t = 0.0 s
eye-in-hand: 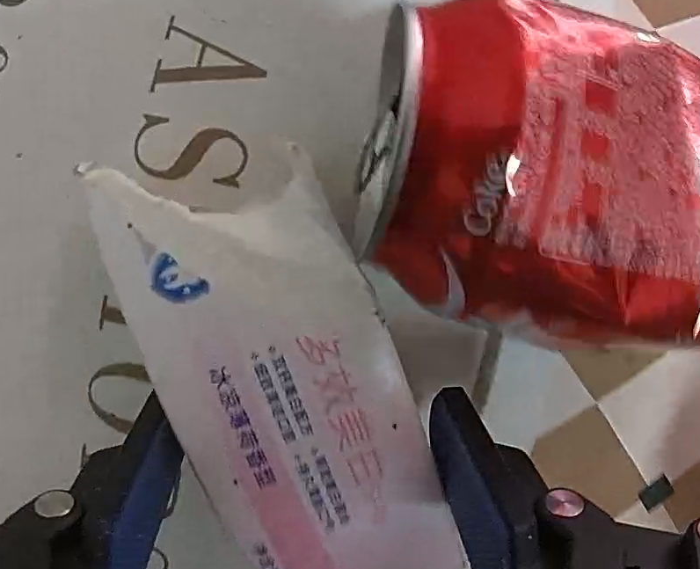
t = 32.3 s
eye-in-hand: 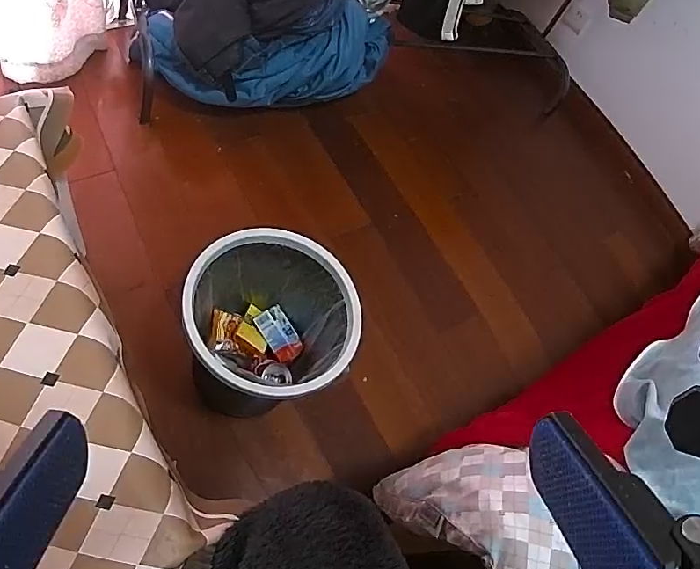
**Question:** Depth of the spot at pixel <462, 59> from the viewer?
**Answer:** ~1642 mm

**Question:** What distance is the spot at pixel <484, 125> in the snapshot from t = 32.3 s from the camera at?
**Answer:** ~1498 mm

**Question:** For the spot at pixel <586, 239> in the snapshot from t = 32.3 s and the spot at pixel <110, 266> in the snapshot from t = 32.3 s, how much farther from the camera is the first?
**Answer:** ~511 mm

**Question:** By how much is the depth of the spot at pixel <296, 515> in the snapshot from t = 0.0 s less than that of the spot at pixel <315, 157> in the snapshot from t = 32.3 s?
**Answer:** 1094 mm

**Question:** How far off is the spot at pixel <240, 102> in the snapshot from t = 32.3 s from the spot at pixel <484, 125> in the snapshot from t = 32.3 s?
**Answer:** ~749 mm

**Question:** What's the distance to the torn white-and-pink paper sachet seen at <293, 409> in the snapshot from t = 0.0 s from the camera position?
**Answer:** ~110 mm

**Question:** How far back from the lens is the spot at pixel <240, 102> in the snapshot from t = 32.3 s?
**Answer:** ~1107 mm

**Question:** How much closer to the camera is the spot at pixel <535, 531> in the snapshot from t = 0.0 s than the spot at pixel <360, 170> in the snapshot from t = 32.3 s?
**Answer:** 1153 mm

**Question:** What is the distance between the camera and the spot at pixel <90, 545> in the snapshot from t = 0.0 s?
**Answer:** ~72 mm

